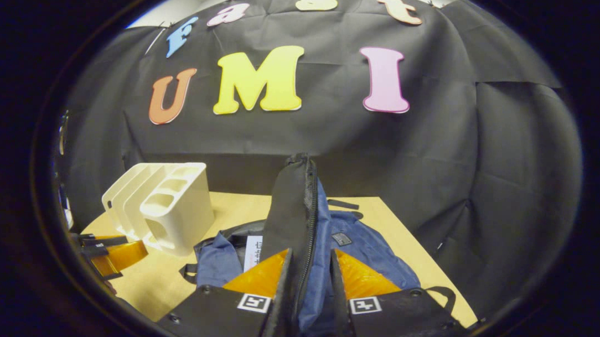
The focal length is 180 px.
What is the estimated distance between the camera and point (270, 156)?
2.087 ft

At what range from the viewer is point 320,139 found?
60.4 centimetres

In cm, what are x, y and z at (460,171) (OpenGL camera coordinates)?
(61.6, 1.2, -49.9)

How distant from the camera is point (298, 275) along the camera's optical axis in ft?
0.33

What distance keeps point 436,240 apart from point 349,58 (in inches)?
36.41

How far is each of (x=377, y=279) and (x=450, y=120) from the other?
0.71 m

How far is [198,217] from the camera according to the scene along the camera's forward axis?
15.41 inches

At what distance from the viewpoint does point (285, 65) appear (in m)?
0.57

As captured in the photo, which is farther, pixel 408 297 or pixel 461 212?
pixel 461 212

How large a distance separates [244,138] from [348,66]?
0.47 metres

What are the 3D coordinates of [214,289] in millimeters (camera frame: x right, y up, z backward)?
(-45, -65, -63)

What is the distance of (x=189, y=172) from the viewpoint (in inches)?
17.19

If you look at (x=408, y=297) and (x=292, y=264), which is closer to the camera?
(x=408, y=297)

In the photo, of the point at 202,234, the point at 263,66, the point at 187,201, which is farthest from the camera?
the point at 263,66

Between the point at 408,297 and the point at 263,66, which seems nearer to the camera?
the point at 408,297

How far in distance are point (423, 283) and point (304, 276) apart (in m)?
0.35

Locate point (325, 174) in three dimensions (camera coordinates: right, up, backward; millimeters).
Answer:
(91, -23, -649)

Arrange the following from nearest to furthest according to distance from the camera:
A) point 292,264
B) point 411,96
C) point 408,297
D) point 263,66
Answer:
point 408,297 < point 292,264 < point 411,96 < point 263,66

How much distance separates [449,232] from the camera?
1.788 ft

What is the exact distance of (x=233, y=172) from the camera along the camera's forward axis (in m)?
0.67

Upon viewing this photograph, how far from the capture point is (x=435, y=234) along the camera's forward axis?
1.910 ft

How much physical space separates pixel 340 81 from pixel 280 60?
243 millimetres

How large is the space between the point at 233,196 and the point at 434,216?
0.83 m
